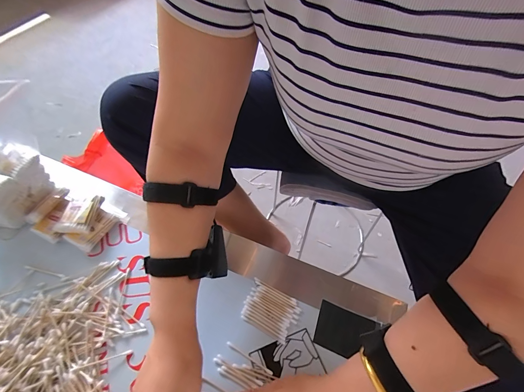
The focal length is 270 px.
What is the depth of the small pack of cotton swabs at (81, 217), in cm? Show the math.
Opposite edges: (53, 230), (104, 198)
Actual size ≈ 10.4 cm
Apparent size = √((104 − 53)² + (230 − 198)²) = 60 px
Distance from the camera = focal length × actual size / apparent size = 270 × 10.4 / 60 = 46.8 cm
